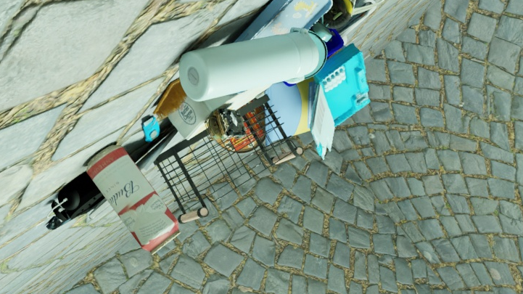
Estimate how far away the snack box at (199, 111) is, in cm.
111.6
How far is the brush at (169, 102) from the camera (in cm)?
98.5
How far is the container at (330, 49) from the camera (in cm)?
119.1
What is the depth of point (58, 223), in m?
1.268
